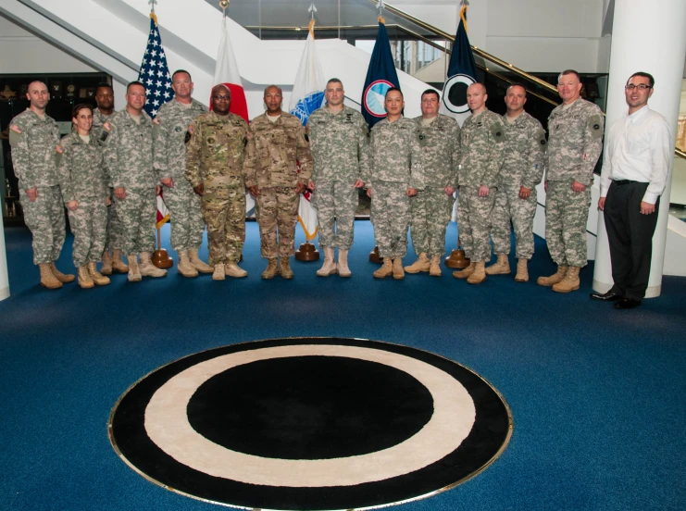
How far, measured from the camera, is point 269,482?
6.34 feet

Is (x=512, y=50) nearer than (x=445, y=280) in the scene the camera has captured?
No

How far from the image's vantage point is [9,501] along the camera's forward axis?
184 centimetres

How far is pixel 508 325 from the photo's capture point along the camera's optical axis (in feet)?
12.3

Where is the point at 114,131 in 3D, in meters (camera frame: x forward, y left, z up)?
(4.73, 1.90, 1.03)

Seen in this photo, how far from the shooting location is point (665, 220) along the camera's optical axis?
4.36 meters

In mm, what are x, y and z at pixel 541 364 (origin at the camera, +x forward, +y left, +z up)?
(3059, -1066, -585)

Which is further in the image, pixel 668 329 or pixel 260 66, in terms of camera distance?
pixel 260 66

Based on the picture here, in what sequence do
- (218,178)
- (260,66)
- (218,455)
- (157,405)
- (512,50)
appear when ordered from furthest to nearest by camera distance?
(512,50), (260,66), (218,178), (157,405), (218,455)

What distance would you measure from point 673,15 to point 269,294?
367 cm

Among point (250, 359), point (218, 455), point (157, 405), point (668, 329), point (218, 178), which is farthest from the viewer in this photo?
point (218, 178)

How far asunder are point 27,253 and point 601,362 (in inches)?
235

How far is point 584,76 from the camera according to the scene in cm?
902

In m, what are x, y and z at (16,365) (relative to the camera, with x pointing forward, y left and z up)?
(3.05, 1.75, -0.59)

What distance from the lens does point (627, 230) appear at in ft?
13.7

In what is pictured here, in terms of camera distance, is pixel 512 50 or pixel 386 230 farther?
pixel 512 50

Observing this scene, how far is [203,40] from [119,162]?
8.60 ft

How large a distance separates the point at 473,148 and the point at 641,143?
4.34 ft

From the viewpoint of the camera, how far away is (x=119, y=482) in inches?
76.9

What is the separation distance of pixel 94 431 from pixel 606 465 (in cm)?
198

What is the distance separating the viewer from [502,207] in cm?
504

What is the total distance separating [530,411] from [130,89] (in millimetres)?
3949

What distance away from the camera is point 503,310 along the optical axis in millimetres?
4098
